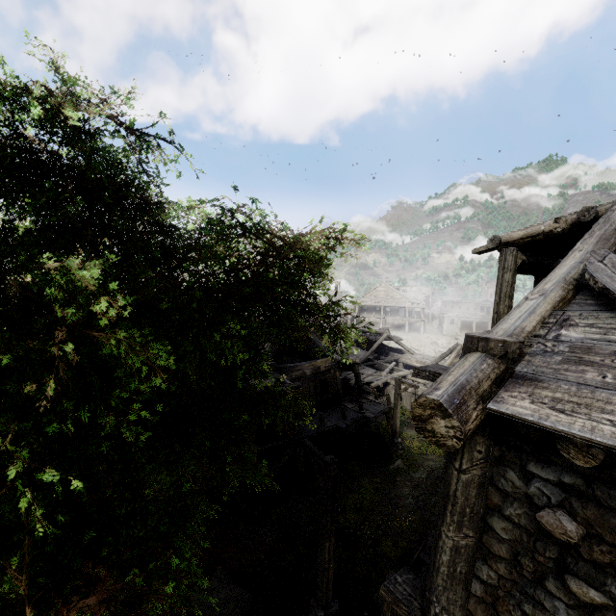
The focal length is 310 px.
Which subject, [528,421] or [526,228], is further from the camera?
[526,228]

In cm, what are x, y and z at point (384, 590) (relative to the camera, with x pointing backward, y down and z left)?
(-400, 367, -99)

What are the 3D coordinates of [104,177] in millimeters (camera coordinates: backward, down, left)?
(-4762, -2016, 3147)

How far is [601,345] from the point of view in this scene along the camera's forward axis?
289 centimetres

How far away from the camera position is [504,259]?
25.4 feet

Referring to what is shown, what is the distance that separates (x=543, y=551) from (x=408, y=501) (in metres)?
12.6

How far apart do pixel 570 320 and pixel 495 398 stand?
1504mm

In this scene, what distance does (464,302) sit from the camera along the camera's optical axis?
75625mm

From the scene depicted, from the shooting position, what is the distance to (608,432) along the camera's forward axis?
2139 mm

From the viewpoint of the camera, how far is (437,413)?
2.84 m

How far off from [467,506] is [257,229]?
14.0 ft

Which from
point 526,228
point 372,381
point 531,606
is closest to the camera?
point 531,606

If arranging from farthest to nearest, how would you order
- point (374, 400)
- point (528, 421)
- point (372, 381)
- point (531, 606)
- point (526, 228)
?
point (372, 381)
point (374, 400)
point (526, 228)
point (531, 606)
point (528, 421)

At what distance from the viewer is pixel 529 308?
145 inches

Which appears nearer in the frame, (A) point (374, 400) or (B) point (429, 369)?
(B) point (429, 369)

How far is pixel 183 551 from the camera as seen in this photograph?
4273 millimetres

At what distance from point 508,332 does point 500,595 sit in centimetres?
261

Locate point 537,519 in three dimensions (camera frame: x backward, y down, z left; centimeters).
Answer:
(-279, 191, -208)

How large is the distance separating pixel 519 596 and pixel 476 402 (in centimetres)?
192

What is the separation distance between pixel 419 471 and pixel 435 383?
15.8m

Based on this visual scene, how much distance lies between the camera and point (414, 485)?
1484 centimetres

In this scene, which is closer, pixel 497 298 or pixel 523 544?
pixel 523 544

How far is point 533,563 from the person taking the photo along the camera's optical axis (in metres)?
2.86
